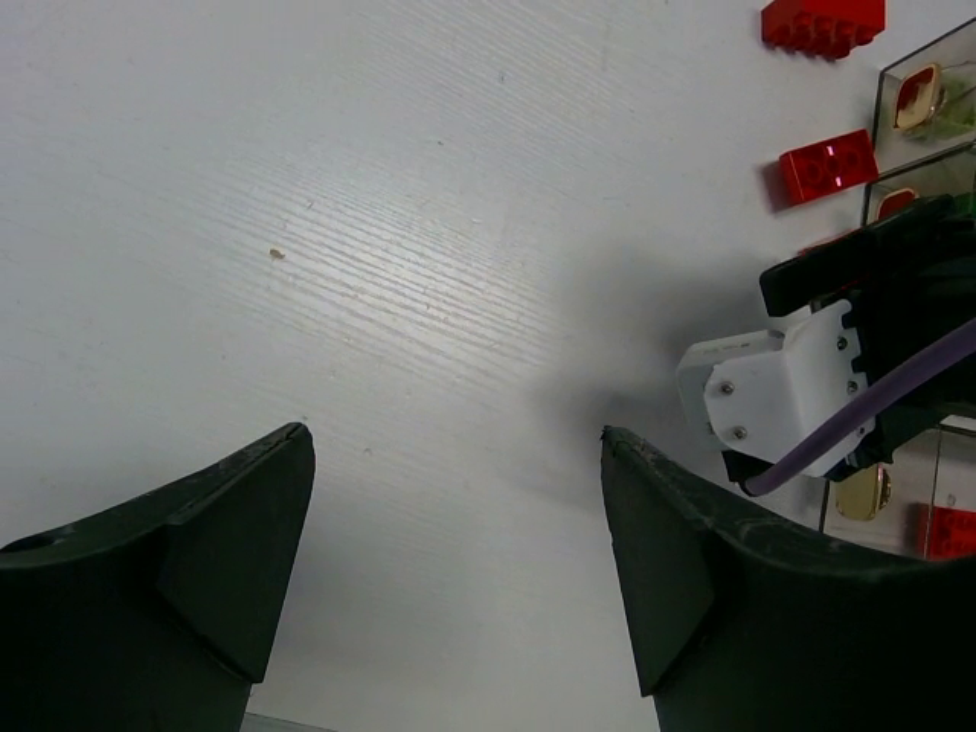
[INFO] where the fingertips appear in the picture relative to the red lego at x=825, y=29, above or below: below
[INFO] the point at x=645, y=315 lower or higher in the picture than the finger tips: higher
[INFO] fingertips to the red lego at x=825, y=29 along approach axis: 30 centimetres
